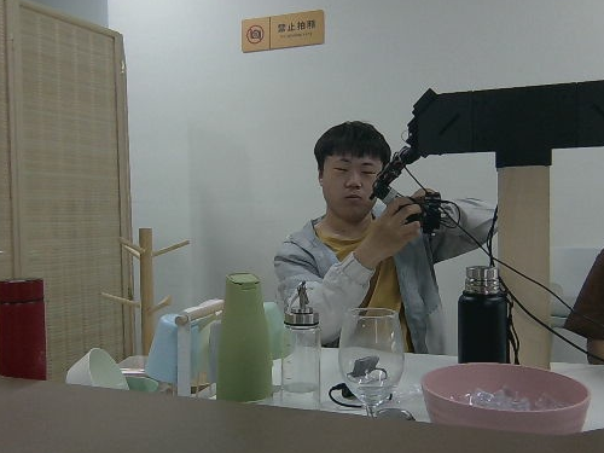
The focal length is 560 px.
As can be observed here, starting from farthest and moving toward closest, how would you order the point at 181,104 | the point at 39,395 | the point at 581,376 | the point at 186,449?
1. the point at 181,104
2. the point at 581,376
3. the point at 39,395
4. the point at 186,449

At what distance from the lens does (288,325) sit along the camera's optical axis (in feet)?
2.707

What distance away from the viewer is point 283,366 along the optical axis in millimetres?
827

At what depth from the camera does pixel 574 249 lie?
86.17 inches

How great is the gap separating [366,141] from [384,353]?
1.010 meters

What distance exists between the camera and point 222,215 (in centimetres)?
271.5

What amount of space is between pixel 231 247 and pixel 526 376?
6.751 feet

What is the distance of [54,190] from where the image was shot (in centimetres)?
171.3

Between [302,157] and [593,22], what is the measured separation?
1.303m

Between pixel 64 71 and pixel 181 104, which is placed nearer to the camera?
pixel 64 71

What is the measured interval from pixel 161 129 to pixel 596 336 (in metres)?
2.142

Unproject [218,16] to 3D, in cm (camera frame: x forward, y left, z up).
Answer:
(270.3, 40.0, 100.1)

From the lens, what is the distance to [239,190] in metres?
2.689

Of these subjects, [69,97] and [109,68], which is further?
[109,68]

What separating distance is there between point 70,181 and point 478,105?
1.260 metres

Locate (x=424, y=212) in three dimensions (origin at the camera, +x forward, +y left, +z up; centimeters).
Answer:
(127.1, -27.7, 3.3)

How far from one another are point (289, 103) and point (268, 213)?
0.518 meters

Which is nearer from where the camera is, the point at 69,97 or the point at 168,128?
the point at 69,97

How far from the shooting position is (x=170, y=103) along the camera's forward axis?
9.143ft

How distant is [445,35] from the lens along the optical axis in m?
2.404

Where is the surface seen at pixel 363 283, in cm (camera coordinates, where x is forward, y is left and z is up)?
(131.7, -14.3, -13.4)

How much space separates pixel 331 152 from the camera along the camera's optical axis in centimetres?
158.5

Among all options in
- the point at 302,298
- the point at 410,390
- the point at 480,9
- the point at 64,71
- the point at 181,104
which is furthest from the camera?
the point at 181,104
